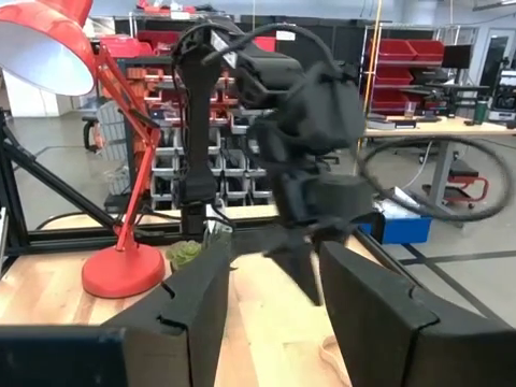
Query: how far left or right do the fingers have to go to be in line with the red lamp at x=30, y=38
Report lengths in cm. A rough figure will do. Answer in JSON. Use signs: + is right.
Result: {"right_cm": -23}
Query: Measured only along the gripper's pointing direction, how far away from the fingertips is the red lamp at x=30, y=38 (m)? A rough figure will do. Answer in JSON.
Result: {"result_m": 0.31}
